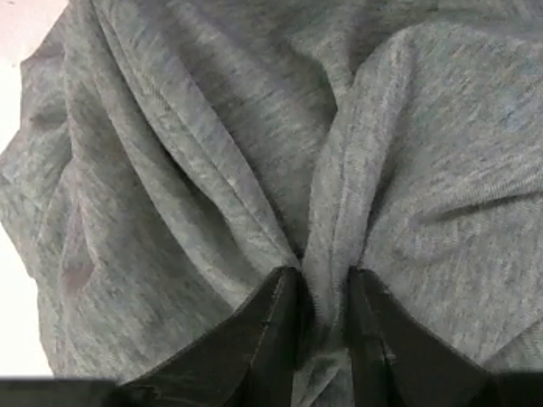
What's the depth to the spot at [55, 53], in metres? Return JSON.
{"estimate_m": 0.247}

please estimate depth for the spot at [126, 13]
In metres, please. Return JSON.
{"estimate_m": 0.150}

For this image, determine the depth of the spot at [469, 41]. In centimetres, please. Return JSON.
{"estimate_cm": 14.6}

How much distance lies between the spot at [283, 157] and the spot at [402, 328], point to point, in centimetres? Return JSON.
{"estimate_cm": 6.8}

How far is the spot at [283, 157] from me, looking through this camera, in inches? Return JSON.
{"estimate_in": 6.2}

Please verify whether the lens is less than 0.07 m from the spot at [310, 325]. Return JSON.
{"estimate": false}

